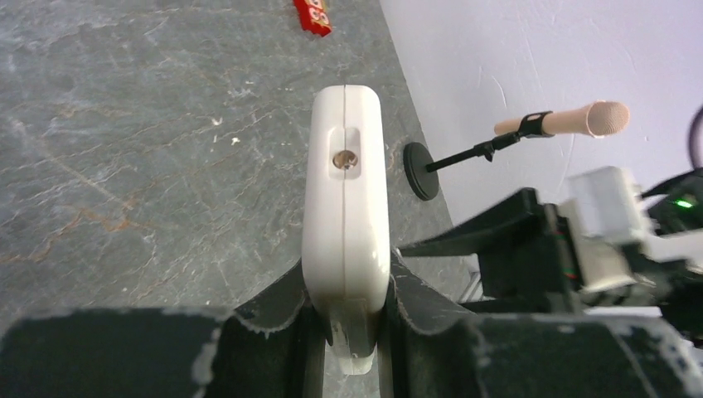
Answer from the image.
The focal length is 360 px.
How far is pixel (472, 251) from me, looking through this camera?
Around 30.6 cm.
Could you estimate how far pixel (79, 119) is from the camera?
Around 24.5 cm.
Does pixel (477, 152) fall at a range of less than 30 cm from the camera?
No.
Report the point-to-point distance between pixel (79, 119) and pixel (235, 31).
Around 20.2 cm.
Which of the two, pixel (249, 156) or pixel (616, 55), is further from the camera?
Pixel (616, 55).
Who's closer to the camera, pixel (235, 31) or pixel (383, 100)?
Pixel (235, 31).
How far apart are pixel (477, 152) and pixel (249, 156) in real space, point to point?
Around 40.8 cm.
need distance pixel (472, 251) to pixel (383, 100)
Around 41.4 cm.
